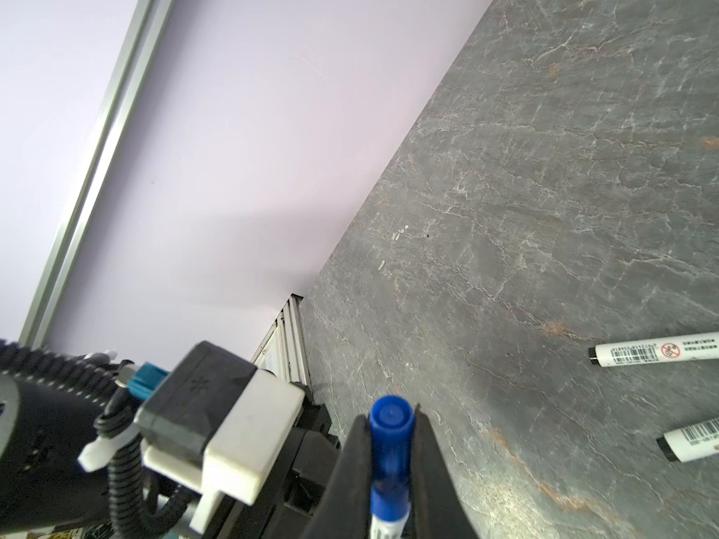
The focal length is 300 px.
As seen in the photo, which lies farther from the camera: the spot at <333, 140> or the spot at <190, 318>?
the spot at <190, 318>
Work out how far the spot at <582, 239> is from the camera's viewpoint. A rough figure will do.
approx. 24 cm
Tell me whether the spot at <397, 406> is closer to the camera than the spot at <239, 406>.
yes
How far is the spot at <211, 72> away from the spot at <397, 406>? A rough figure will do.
approx. 54 cm
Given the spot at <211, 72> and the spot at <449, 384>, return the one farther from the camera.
the spot at <211, 72>
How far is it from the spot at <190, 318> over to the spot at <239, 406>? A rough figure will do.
approx. 66 cm
